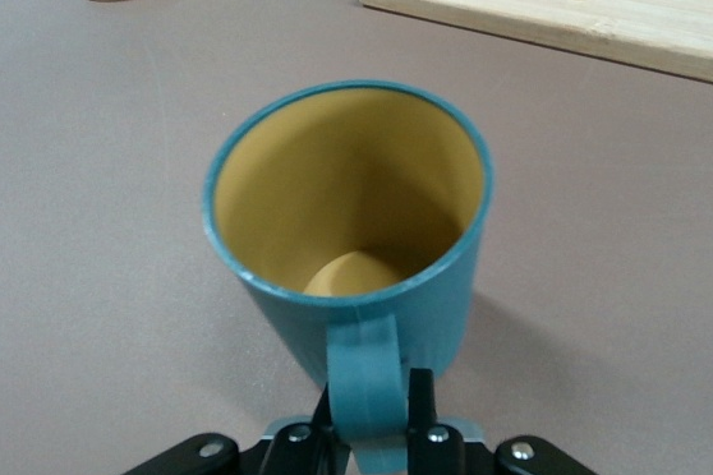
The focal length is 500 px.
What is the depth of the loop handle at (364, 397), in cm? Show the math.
Physical span ≈ 1.8 cm
Endpoints: (330, 402), (407, 391)
Span in the image = √((407 − 330)² + (402 − 391)²) = 78 px
Distance from the camera = focal length × physical span / span in the image = 500 × 1.8 / 78 = 11.5 cm
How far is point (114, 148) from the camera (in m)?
0.319
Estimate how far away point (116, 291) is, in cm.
25.0
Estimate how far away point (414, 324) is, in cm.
13.5
